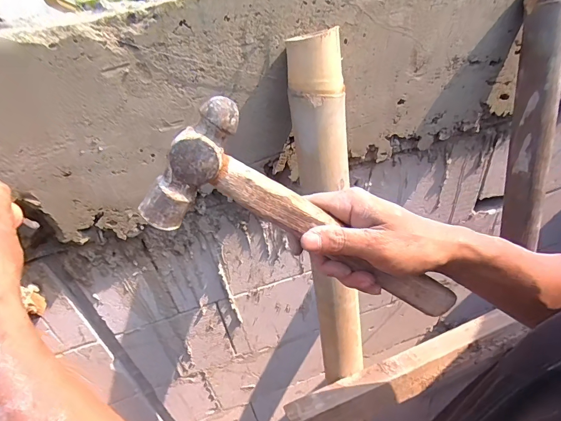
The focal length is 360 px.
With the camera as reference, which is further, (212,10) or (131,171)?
(131,171)

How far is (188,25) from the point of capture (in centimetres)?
37.0

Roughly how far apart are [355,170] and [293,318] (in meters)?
0.347

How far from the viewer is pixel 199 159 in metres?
0.258

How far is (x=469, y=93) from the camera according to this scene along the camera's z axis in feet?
1.713

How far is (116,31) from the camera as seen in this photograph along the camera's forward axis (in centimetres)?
36.1

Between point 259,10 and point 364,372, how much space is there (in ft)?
1.636

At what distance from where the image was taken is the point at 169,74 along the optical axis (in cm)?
38.8

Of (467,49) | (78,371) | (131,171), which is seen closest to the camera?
(131,171)

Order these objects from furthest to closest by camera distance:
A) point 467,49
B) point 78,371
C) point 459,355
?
point 78,371
point 459,355
point 467,49

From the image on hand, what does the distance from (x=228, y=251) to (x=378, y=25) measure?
0.379 metres

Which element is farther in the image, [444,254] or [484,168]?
[484,168]

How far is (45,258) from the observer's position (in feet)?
1.602

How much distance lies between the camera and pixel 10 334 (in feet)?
0.798

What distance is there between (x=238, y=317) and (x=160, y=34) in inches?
19.61

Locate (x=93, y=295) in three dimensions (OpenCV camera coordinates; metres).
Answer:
(-0.284, 0.128, 0.547)

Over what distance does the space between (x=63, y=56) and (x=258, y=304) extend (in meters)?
0.490

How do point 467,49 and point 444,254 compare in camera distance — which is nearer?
point 444,254

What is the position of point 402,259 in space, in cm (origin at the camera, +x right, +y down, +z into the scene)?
(9.6, 3.8, 28.4)

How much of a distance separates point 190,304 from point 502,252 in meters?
0.486

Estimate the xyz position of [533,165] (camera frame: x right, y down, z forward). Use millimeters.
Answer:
(372, -67, 532)

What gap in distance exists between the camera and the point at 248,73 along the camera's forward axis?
40.7 centimetres

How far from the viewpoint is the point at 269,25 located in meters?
0.391
